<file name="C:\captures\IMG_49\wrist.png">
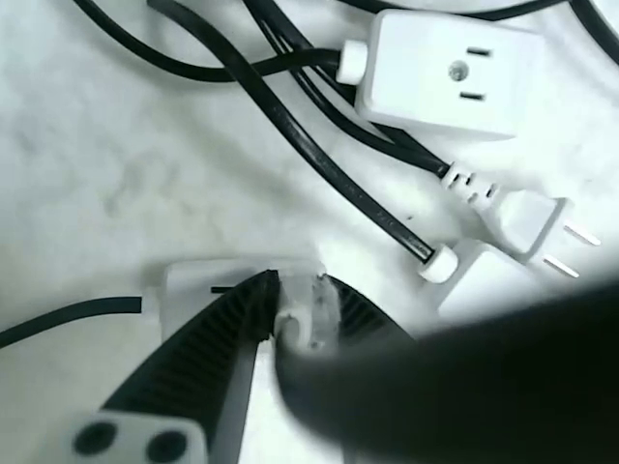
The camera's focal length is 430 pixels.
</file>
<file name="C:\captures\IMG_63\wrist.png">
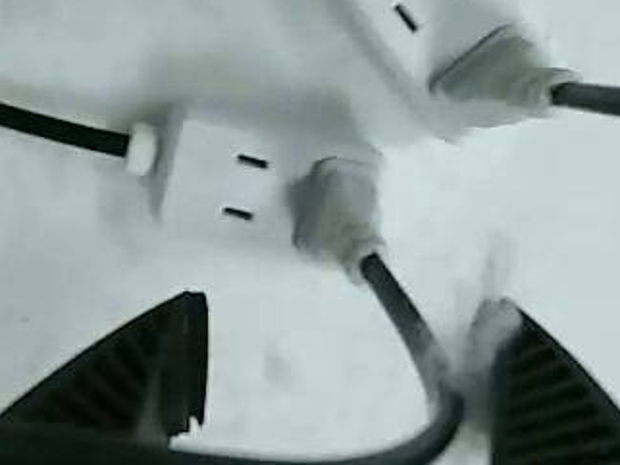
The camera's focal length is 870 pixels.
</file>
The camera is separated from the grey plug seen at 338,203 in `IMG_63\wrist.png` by 18.7 cm.
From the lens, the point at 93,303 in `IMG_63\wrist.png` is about 21.2 cm away.
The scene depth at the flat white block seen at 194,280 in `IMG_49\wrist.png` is 13.0 cm.
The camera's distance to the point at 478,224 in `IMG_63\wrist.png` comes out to 21.8 cm.
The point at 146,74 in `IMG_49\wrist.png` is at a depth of 11.8 cm.
